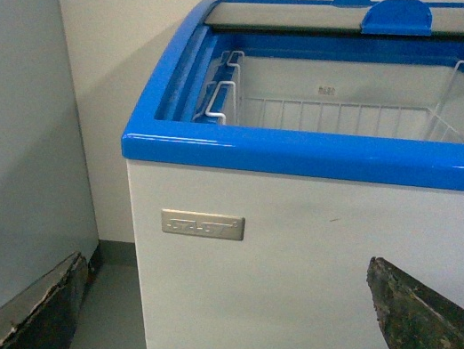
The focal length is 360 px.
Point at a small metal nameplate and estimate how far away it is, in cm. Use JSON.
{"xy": [224, 227], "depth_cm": 30.9}
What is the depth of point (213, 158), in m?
0.275
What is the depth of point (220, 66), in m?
0.577
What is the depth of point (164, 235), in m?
0.328
